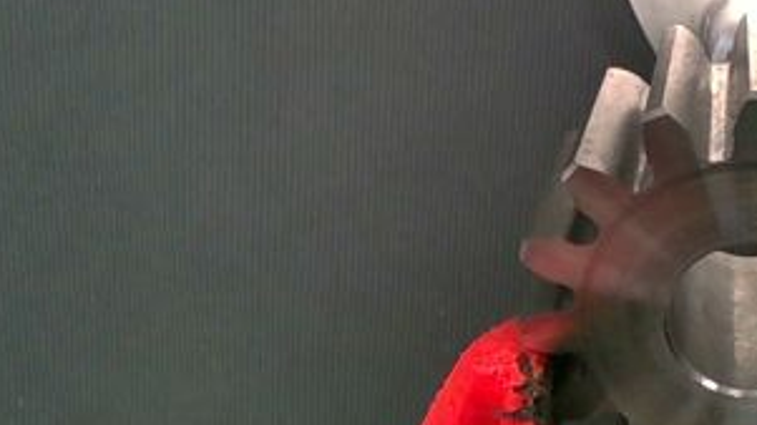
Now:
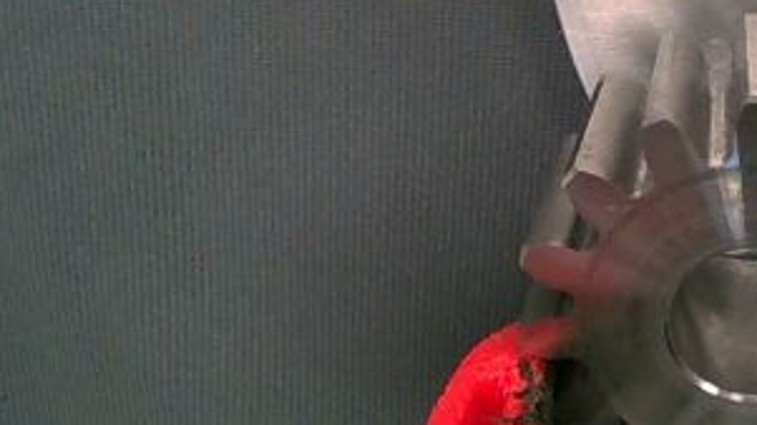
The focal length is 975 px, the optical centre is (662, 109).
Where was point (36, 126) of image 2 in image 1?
[155, 50]
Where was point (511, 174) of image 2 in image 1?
[563, 84]
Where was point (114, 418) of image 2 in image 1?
[203, 321]
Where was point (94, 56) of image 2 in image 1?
out of view
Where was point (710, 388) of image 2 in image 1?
moved
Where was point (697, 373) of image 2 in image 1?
moved
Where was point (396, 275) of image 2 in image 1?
[460, 178]
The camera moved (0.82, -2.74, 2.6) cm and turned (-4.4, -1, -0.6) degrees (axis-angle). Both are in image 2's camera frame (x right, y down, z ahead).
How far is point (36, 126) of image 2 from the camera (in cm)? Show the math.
Same point in image 1: (155, 50)
Lens distortion: too large to triangulate
Estimated depth ≈ 14.6 cm
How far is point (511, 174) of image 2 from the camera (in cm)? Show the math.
Same point in image 1: (563, 84)
Lens distortion: small
Corrected for the turn = (563, 84) rotated by (4.4, 1, 0.6) degrees = (580, 8)
Parallax in y = 8 − 174 = -166 px
Pixels from centre = 8 − 109 = -101 px
Depth = (focal length × move down − pixels from centre × move ahead) / parallax = (975 × (-2.74) − (-101) × 2.6) / (-166) = (-2671.5 − (-262.6)) / (-166) = -2408.9 / (-166) = 14.5 cm
